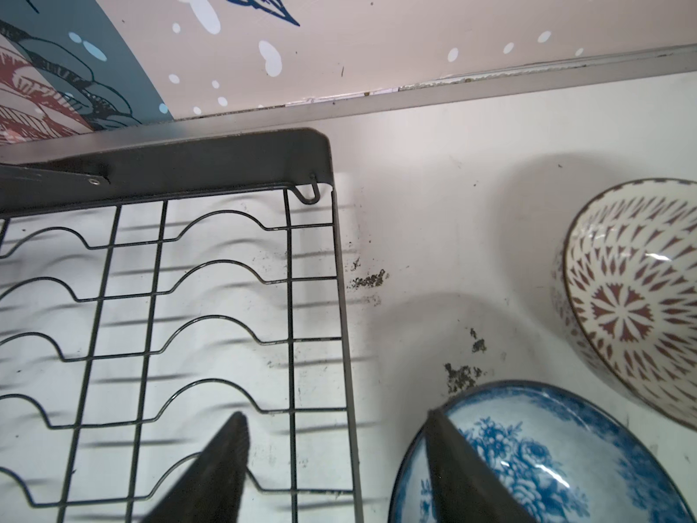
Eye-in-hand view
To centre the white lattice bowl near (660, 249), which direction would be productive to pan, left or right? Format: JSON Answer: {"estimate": "right"}
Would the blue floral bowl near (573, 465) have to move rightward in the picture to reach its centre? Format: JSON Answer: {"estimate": "no"}
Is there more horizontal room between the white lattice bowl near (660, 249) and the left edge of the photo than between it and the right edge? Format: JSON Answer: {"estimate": "yes"}
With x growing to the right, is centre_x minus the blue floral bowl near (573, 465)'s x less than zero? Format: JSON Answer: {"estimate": "yes"}
